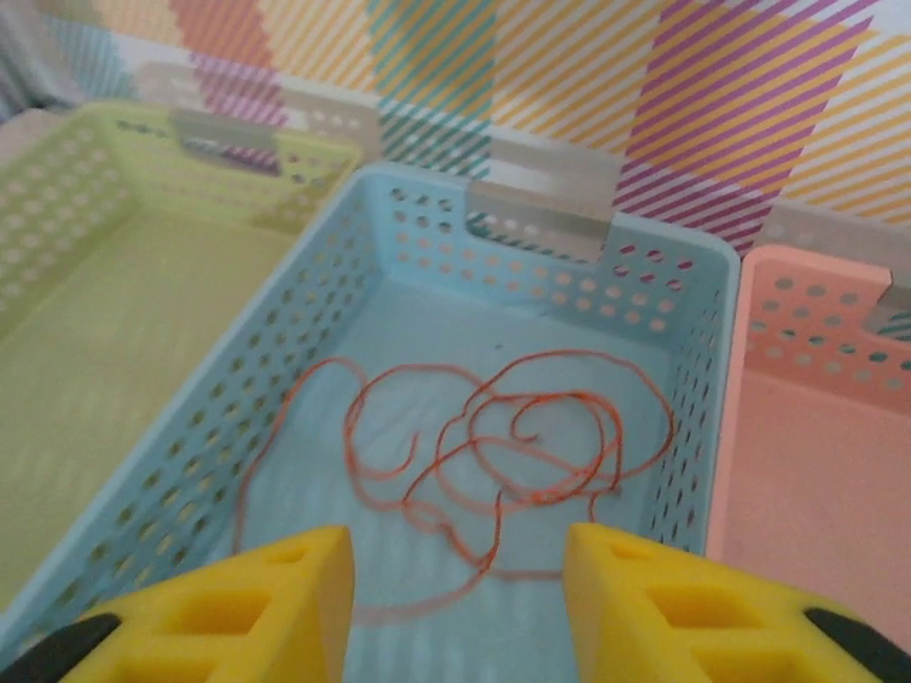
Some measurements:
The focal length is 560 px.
What lateral correction lines the TCP up with the blue basket at (541, 222)?
A. 0.048 metres to the left B. 0.048 metres to the right
B.
Teleop check — nudging the hand 0.4 metres forward, would it still be short of the blue basket at (541, 222)?
A. Yes B. No
B.
